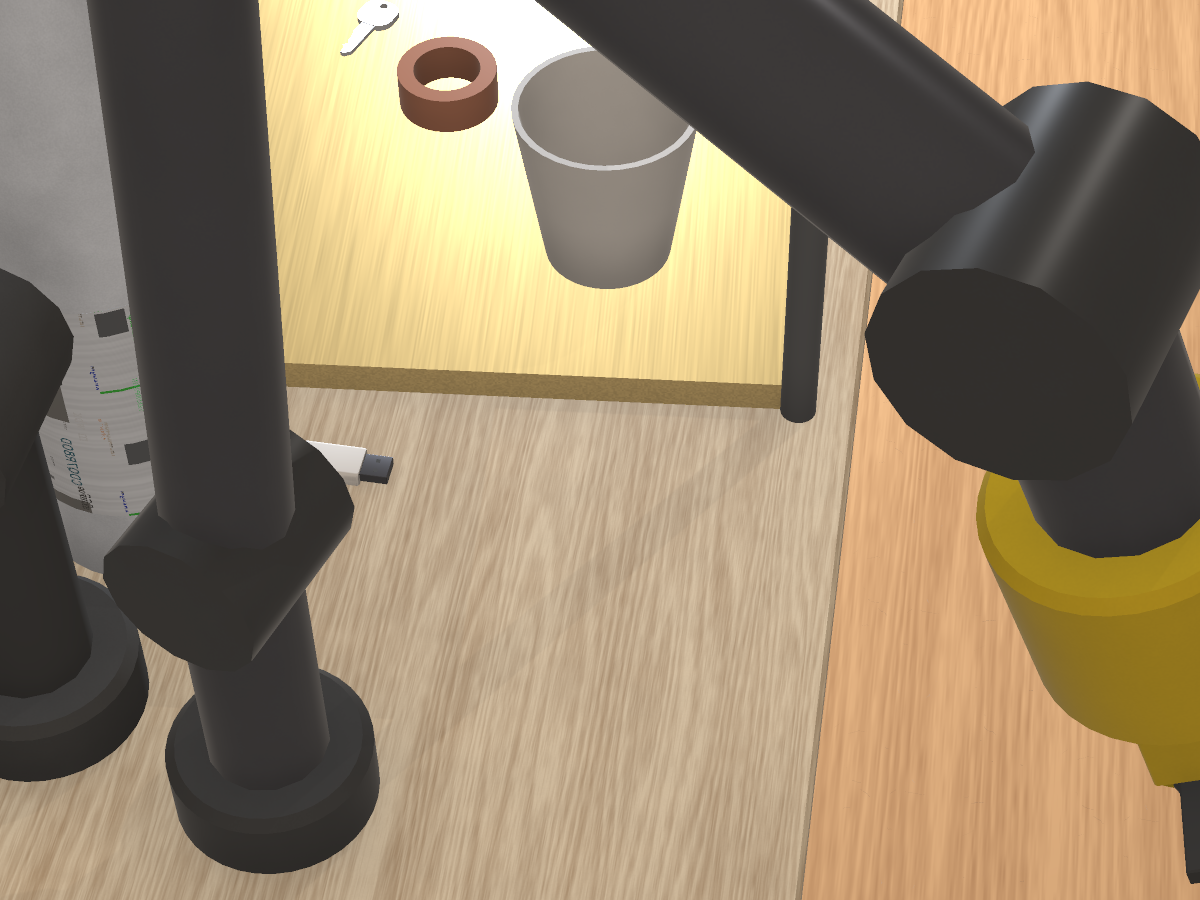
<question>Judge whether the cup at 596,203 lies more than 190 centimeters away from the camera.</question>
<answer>No.</answer>
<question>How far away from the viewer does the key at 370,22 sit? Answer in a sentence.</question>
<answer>The z-distance from the camera to the key at 370,22 is 126.1 centimeters.</answer>
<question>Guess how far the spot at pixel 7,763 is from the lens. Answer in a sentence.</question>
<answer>The spot at pixel 7,763 has a depth from the camera of 97.4 centimeters.</answer>
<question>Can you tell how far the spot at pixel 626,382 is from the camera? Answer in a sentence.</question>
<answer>In camera coordinates, the spot at pixel 626,382 has a depth of 110.5 centimeters.</answer>
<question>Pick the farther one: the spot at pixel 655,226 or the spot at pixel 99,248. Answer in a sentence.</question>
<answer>Measured from the camera, the farther of the spot at pixel 655,226 and the spot at pixel 99,248 is the spot at pixel 655,226.</answer>
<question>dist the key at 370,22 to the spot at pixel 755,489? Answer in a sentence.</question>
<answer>The key at 370,22 and the spot at pixel 755,489 are 34.2 centimeters apart.</answer>
